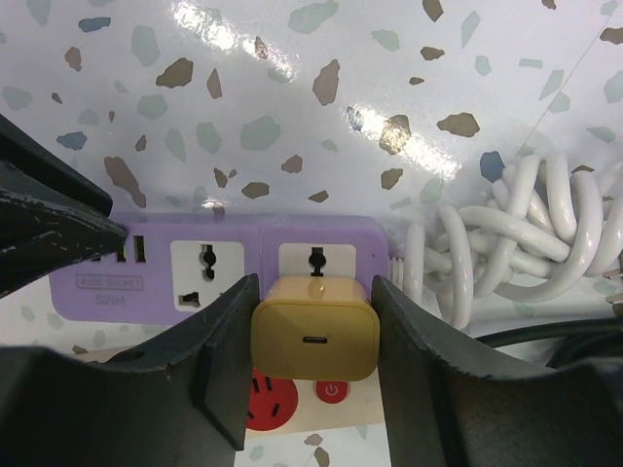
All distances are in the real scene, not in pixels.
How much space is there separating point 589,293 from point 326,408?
0.478 ft

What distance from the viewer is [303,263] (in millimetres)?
168

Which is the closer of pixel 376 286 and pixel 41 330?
pixel 376 286

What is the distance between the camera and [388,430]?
0.370 feet

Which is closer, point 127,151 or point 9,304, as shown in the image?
point 127,151

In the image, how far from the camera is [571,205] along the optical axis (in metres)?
0.148

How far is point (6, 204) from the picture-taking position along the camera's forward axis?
10.6 centimetres

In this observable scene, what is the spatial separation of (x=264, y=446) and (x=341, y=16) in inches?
9.25

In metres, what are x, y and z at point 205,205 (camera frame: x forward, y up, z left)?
(0.198, 0.017, 0.059)

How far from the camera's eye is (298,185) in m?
0.193

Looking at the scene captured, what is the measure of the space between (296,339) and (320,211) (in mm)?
85

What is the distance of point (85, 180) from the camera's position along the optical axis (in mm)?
160

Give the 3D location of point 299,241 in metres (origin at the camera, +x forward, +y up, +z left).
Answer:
(0.166, -0.001, 0.009)

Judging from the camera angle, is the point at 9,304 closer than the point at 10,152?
No

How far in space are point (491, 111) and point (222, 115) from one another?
0.129 m

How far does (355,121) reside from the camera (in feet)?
0.607

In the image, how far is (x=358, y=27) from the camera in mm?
177

